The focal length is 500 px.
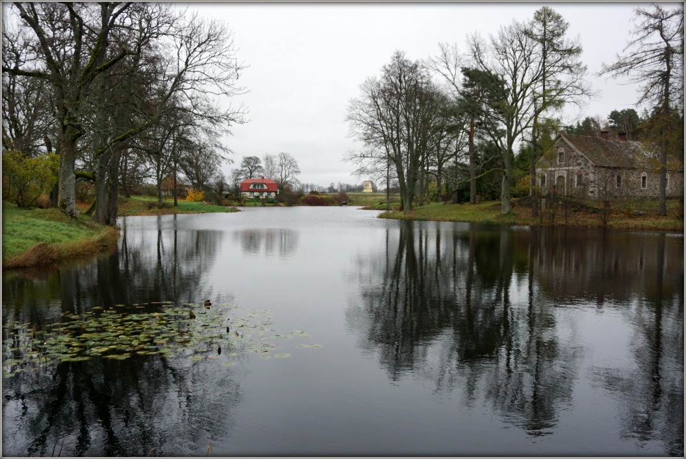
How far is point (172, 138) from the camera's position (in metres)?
20.6

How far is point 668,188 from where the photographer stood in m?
46.4

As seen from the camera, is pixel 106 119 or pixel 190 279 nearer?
pixel 190 279

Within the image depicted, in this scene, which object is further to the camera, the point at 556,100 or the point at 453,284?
the point at 556,100

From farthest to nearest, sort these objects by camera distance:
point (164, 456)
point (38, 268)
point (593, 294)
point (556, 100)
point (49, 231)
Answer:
point (556, 100), point (49, 231), point (38, 268), point (593, 294), point (164, 456)

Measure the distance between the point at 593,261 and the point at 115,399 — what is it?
50.3ft

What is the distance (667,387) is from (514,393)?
1941 millimetres

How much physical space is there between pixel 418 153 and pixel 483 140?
5791 millimetres

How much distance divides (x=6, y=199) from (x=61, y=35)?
31.3ft

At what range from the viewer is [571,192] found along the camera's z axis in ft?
147

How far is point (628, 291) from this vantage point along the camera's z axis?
450 inches

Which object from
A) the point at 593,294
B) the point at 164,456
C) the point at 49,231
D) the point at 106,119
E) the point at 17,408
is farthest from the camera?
the point at 106,119

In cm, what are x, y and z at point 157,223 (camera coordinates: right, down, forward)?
(-1404, -47, 3769)

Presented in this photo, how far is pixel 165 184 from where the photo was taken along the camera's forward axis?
68.4 metres

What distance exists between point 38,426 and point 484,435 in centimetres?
425

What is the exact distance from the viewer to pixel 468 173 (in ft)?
165

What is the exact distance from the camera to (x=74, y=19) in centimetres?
1894

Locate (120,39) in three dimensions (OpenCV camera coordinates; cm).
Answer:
(-885, -754, 1981)

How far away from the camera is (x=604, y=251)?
62.0 ft

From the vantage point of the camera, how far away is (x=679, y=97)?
92.9 ft

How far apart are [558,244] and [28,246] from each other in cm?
1958

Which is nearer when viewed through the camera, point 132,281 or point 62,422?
point 62,422

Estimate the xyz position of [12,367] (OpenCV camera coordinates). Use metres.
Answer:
(-4.09, 1.71, 6.16)
